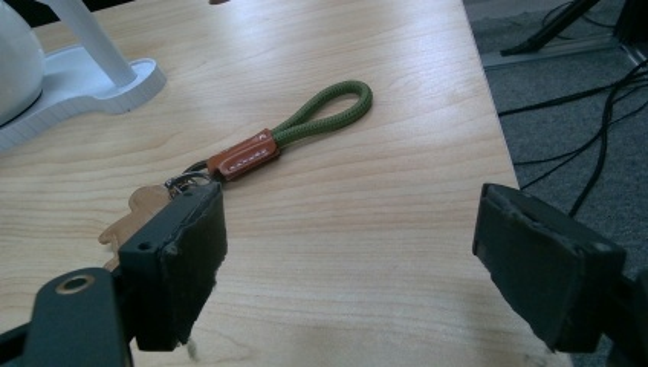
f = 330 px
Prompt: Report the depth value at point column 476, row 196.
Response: 138 mm

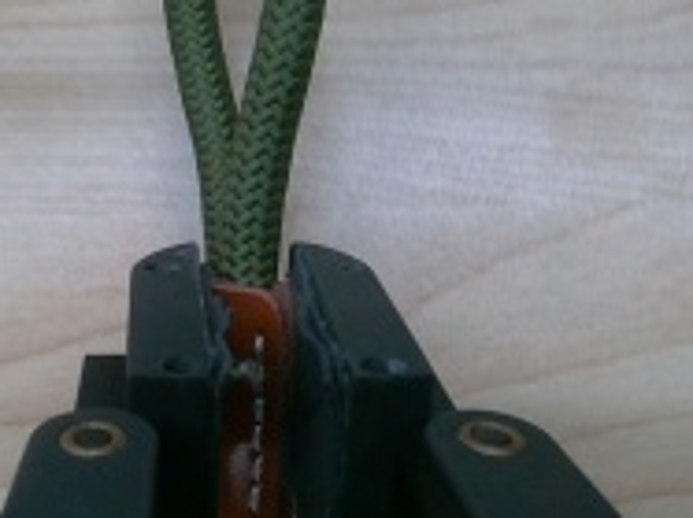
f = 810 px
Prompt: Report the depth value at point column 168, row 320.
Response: 84 mm

